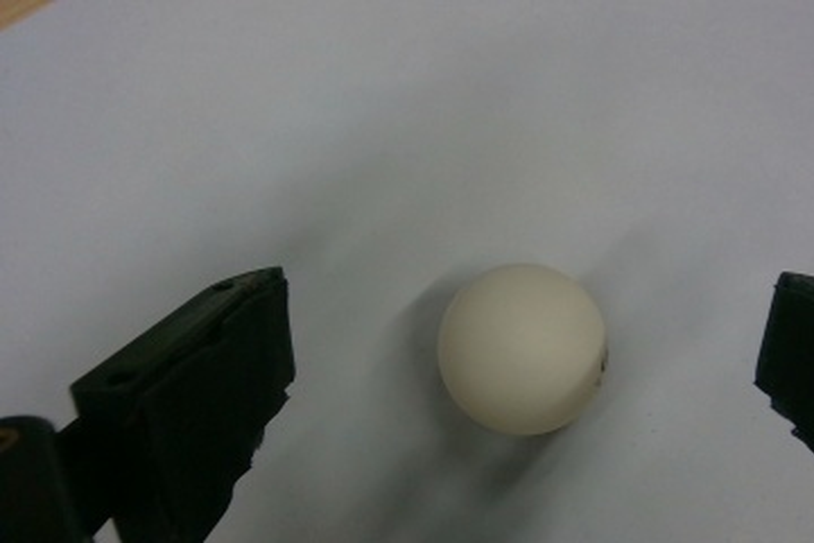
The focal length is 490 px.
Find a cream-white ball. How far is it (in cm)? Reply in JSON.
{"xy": [521, 347], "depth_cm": 10.1}
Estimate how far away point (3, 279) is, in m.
0.132
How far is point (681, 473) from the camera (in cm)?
13.3
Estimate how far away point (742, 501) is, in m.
0.132
